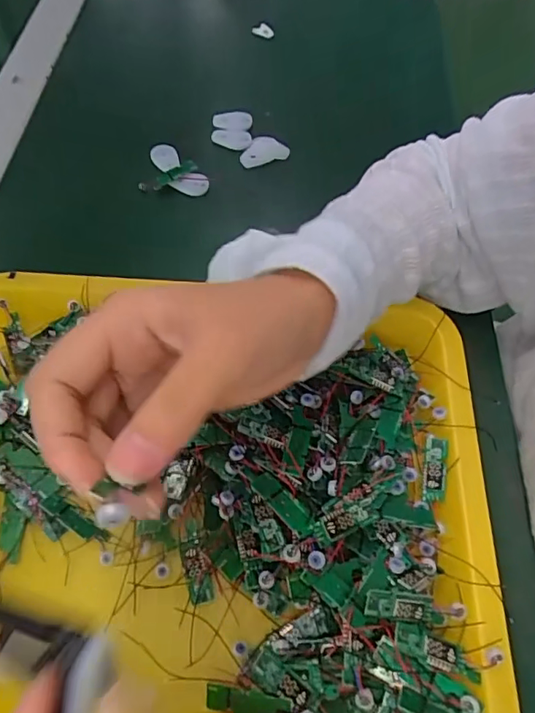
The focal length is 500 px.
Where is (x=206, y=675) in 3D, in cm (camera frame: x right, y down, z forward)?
(-2.9, 15.3, 24.3)

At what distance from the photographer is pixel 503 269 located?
29.5 centimetres

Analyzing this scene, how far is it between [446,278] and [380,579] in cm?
18.7

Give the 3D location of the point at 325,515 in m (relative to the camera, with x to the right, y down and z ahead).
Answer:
(0.029, 0.079, 0.252)

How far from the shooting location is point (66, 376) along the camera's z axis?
156 mm

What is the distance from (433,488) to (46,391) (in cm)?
21.7

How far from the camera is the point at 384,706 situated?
24.5 centimetres

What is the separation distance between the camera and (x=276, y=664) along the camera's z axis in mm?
247

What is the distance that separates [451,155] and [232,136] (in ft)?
0.741

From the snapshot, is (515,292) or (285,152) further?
(285,152)

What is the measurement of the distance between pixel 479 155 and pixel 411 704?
0.907ft

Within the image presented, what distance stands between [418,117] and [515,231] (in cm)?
81.7

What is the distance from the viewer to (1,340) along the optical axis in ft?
1.087

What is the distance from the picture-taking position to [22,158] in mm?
409

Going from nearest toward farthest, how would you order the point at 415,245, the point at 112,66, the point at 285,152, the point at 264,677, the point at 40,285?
the point at 264,677, the point at 415,245, the point at 40,285, the point at 285,152, the point at 112,66

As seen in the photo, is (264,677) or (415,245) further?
(415,245)

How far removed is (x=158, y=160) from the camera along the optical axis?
0.442 metres

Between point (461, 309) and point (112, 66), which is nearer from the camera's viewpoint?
point (461, 309)

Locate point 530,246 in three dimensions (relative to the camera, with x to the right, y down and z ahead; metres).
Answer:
(0.143, -0.060, 0.275)

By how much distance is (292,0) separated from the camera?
64.2 cm

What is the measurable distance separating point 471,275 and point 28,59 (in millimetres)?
1012

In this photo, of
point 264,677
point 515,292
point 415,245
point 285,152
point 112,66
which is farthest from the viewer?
point 112,66

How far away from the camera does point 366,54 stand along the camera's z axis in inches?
32.61
